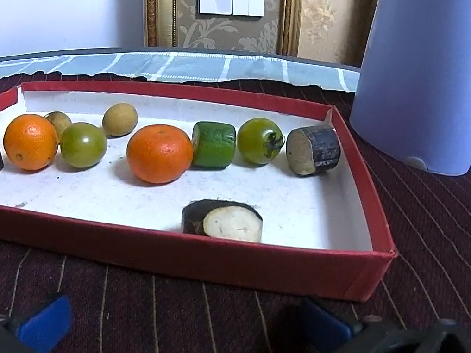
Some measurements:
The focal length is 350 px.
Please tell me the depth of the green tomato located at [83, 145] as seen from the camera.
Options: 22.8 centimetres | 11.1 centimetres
22.8 centimetres
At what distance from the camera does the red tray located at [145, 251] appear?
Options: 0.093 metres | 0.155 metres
0.155 metres
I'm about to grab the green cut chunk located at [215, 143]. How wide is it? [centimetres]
2.8 centimetres
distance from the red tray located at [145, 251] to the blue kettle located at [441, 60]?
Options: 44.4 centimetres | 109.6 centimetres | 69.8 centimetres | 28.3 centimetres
28.3 centimetres
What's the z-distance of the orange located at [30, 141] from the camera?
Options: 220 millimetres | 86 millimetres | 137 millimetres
220 millimetres
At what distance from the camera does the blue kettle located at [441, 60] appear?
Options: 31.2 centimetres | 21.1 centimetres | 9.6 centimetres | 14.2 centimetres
21.1 centimetres
